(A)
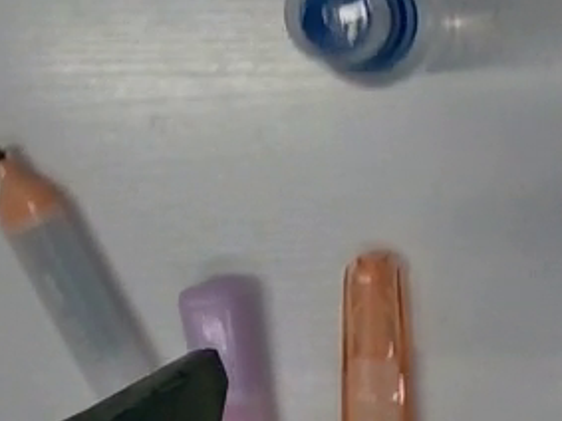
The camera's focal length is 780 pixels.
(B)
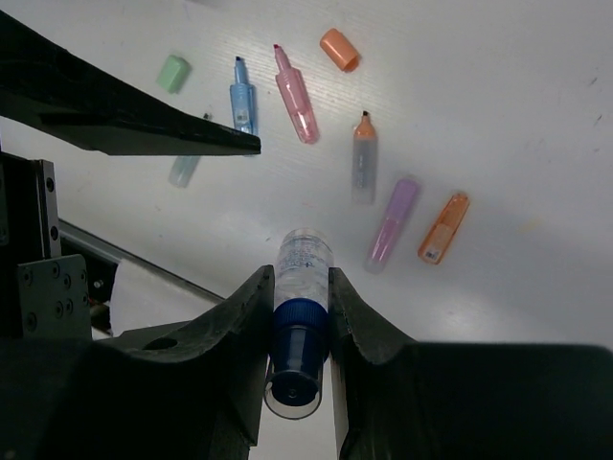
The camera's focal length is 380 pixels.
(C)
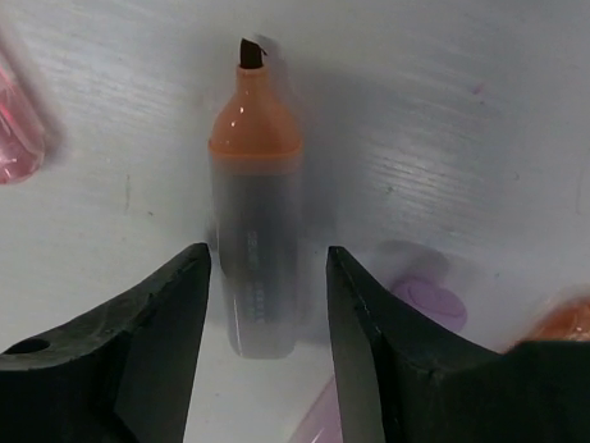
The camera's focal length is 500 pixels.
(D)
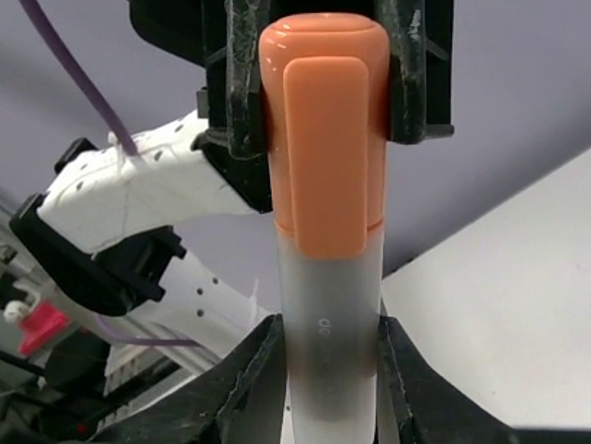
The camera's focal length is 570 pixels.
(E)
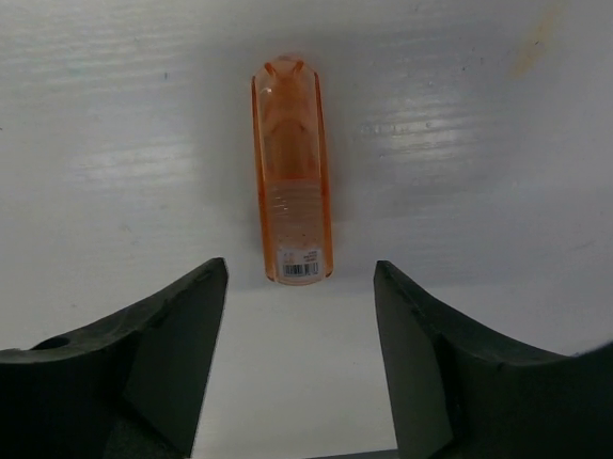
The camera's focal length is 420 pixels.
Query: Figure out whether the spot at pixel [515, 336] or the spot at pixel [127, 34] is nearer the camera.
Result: spot at pixel [127, 34]
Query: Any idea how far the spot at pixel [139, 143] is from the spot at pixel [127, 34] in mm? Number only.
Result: 34
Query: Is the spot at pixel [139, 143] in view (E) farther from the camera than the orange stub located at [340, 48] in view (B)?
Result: no
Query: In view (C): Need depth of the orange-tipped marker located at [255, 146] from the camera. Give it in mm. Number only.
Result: 120
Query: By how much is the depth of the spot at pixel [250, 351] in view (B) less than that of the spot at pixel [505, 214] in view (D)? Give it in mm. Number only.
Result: 686
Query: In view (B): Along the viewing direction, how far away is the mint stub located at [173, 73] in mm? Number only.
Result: 449
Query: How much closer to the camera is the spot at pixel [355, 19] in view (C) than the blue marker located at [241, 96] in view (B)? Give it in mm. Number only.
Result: 322
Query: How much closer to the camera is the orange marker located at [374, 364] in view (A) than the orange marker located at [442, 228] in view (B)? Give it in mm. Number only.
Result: 137
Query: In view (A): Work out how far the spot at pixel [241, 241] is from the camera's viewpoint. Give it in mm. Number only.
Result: 293
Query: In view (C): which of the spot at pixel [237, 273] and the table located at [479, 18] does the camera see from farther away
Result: spot at pixel [237, 273]
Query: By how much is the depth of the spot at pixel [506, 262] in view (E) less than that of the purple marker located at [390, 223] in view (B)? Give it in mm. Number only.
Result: 252
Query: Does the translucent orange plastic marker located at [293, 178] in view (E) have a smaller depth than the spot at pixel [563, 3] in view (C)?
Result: no
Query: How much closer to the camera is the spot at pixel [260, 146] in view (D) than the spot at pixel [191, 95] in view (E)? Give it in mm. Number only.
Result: 22
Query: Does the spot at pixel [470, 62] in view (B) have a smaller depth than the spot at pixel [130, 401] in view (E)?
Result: no
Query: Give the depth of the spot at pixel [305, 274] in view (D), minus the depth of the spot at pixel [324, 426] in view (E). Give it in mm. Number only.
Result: -125
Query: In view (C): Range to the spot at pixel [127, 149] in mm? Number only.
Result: 132
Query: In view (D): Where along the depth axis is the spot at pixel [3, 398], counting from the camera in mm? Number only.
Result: 2450
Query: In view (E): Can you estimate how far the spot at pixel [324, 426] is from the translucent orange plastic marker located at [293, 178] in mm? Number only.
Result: 176
